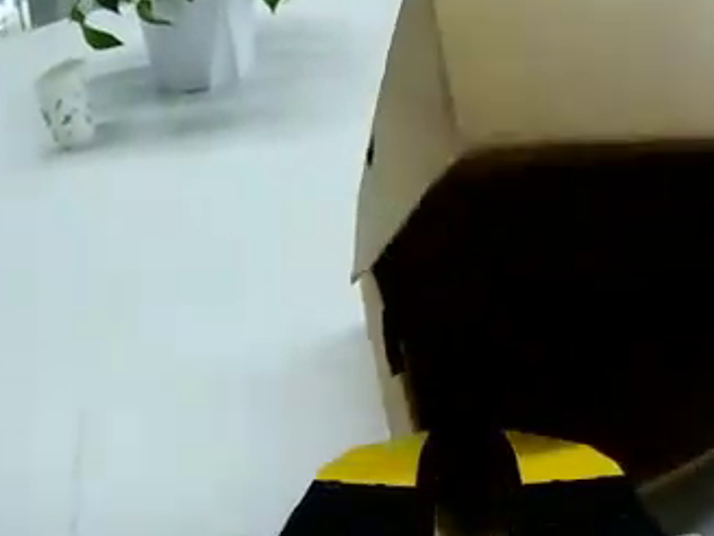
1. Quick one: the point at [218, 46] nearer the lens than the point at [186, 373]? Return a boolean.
False
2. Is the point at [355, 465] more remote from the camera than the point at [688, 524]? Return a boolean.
False
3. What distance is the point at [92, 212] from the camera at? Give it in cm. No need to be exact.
It's about 36 cm away.
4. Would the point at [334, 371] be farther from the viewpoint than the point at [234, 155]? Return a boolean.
False
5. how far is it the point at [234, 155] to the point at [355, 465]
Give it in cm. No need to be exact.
Estimated: 36 cm.
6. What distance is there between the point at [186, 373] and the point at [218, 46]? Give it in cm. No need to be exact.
~38 cm
